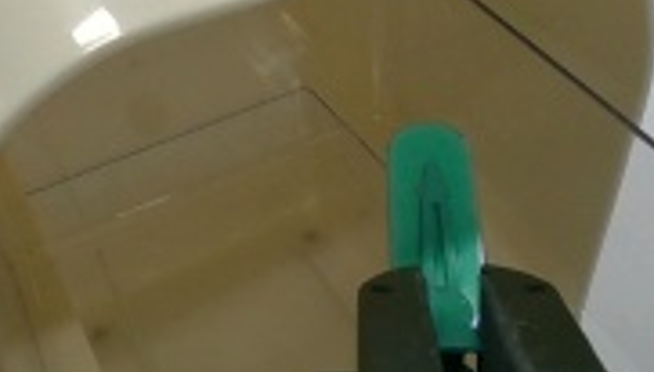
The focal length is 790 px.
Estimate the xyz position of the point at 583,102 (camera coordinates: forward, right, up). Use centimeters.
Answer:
(15.7, 5.2, 1.7)

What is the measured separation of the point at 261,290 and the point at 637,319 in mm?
153

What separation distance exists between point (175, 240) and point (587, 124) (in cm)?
19.4

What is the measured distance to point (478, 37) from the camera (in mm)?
185

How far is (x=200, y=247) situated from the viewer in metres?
0.32

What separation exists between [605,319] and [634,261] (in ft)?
0.12

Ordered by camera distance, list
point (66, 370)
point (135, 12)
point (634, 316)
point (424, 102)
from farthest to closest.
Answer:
point (634, 316) → point (424, 102) → point (66, 370) → point (135, 12)

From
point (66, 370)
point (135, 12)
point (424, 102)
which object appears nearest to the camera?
point (135, 12)

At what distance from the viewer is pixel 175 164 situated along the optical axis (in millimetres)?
293

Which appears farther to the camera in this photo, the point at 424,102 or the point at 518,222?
the point at 424,102

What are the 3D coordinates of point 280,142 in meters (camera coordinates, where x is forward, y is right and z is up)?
(0.309, -0.017, 0.016)

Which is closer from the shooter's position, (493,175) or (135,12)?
(135,12)

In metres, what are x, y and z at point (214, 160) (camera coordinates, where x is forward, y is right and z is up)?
(0.301, -0.041, 0.009)

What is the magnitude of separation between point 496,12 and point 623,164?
0.04 m

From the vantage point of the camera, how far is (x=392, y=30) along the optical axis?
225 mm

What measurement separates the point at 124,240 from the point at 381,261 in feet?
0.33

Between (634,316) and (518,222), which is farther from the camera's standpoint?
(634,316)

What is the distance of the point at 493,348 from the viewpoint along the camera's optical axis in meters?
0.09

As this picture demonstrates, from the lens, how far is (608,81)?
15.0cm

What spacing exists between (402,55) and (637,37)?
0.09 metres

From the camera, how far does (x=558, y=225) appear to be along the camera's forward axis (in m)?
0.18

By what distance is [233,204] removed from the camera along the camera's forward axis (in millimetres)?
317

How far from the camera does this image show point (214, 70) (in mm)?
279
